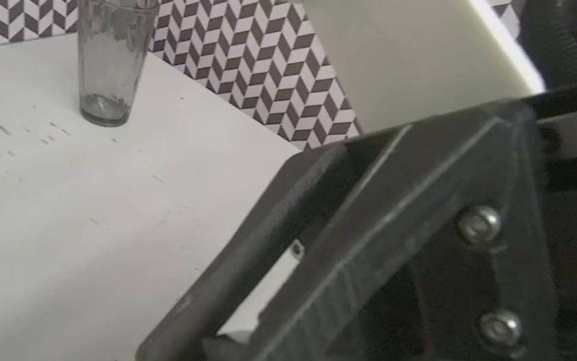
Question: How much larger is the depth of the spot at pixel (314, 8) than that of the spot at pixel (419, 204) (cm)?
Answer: Approximately 3.9cm

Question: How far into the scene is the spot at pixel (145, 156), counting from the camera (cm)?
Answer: Approximately 51.5cm

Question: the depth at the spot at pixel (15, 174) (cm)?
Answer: Approximately 41.1cm

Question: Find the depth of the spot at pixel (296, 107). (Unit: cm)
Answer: Approximately 69.3cm

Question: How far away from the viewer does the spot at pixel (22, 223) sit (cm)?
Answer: Approximately 37.0cm

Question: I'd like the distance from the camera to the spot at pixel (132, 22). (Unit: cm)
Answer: Approximately 47.3cm

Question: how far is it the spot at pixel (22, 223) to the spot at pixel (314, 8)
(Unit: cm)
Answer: Approximately 34.8cm

